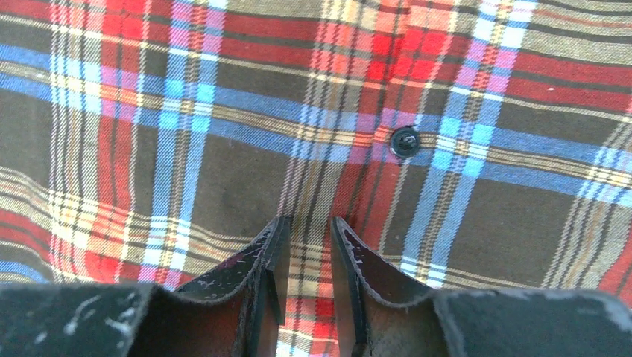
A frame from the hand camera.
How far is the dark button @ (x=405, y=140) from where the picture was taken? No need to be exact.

0.13 metres

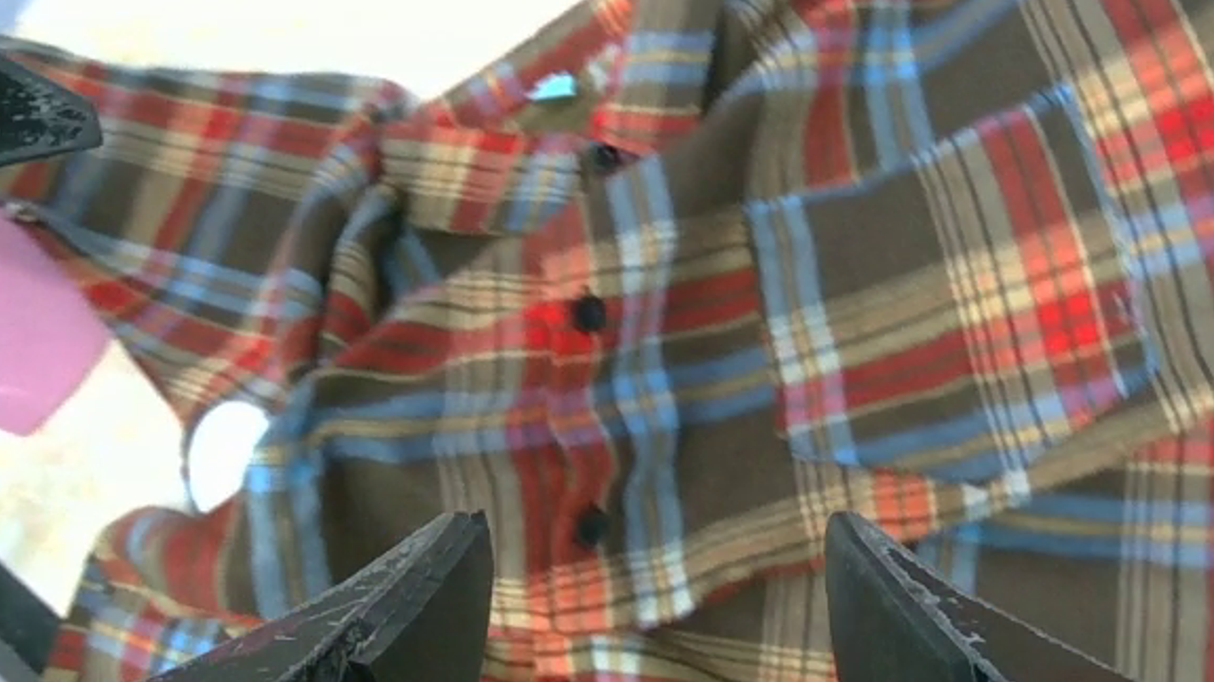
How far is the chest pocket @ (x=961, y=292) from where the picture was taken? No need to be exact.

0.30 metres

